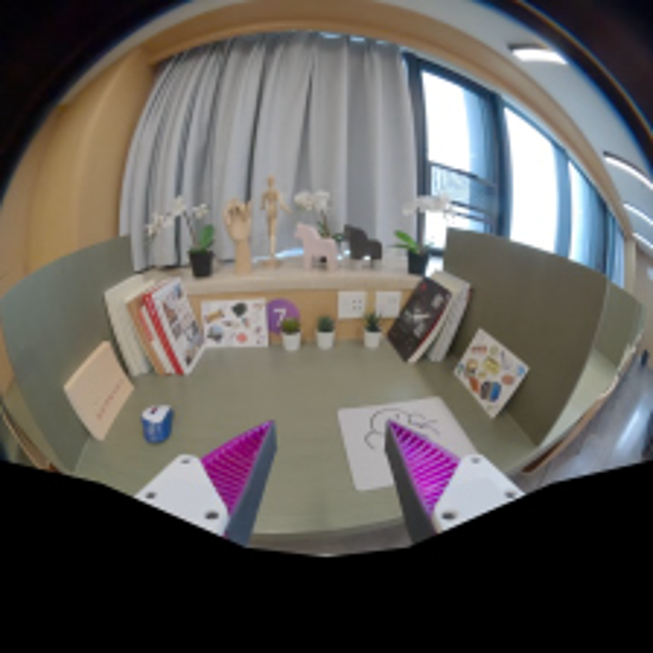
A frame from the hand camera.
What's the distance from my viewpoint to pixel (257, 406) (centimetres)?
Depth: 55.2 cm.
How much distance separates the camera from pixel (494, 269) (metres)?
0.572 m.
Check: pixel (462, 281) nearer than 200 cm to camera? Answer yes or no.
Yes.
